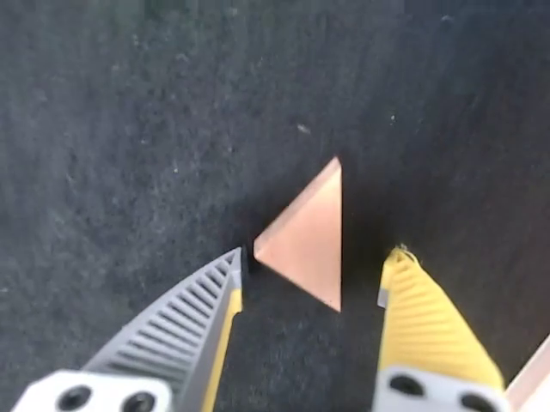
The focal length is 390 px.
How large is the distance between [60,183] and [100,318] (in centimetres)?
4.6

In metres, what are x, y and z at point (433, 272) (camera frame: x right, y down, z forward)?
(0.053, 0.022, 0.123)

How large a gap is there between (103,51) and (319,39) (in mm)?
52

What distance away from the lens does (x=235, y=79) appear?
9.8 cm

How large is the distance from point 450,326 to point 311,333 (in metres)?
0.05

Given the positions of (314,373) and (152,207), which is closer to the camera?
(152,207)

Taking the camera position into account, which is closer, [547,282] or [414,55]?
[414,55]

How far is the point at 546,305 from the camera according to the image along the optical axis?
130mm

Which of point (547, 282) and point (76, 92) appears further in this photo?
point (547, 282)

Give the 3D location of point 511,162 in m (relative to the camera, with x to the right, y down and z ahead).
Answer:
(0.069, -0.011, 0.110)

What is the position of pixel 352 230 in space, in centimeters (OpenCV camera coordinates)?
(2.6, 0.9, 11.6)

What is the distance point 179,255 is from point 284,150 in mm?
45

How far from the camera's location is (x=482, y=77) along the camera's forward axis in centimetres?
10.1

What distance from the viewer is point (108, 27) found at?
0.09 m

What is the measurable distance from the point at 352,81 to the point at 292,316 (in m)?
0.07

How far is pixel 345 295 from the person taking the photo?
0.411ft

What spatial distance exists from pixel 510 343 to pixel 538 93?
0.09m

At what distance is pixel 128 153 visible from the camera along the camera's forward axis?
105 mm

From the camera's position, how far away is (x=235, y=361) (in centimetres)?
13.4

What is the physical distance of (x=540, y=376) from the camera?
0.445 feet

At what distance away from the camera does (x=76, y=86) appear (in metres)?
0.10
